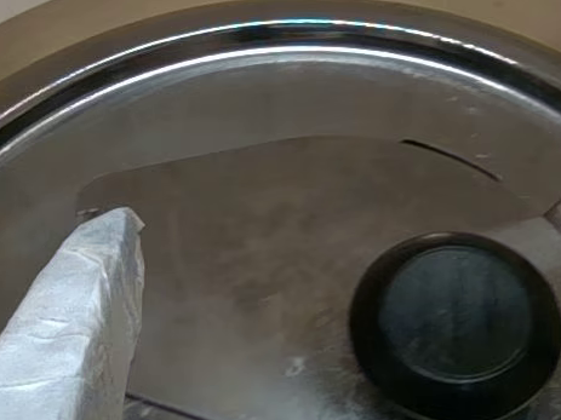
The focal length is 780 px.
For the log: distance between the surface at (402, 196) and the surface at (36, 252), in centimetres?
approx. 9.0 cm
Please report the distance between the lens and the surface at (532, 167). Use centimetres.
approx. 19.8 cm
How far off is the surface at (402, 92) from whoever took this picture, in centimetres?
approx. 21.6 cm
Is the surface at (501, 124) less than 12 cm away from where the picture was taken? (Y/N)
N
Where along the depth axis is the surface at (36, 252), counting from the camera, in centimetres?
approx. 19.1 cm
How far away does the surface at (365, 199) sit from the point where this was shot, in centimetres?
approx. 19.3 cm
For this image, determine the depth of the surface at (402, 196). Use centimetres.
approx. 19.3 cm
